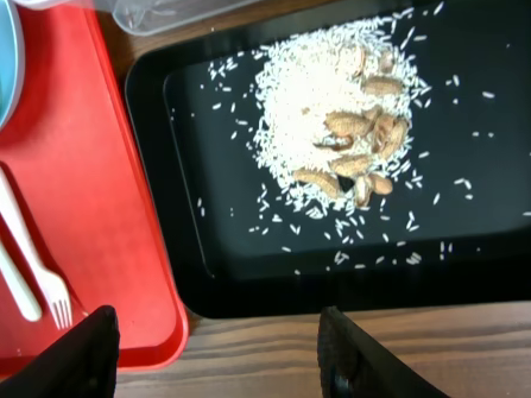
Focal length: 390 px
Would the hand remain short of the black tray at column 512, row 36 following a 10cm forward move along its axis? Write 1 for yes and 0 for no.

1

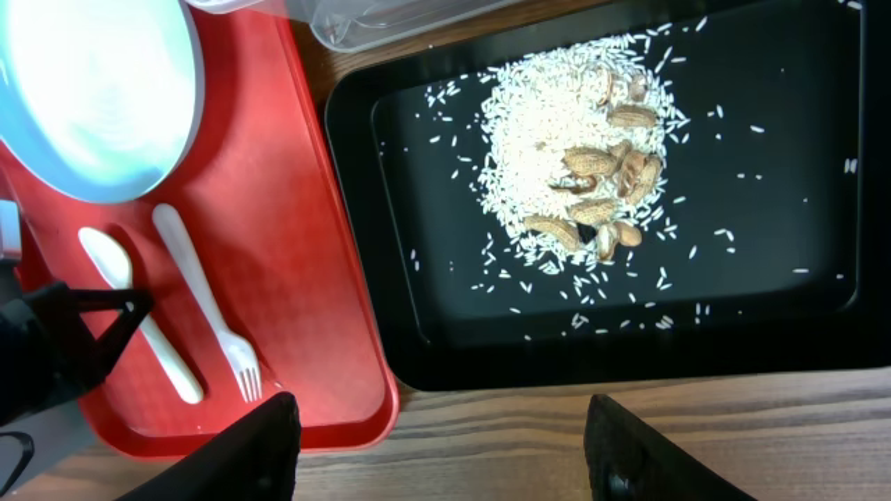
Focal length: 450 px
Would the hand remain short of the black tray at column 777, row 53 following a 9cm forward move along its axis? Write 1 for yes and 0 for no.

1

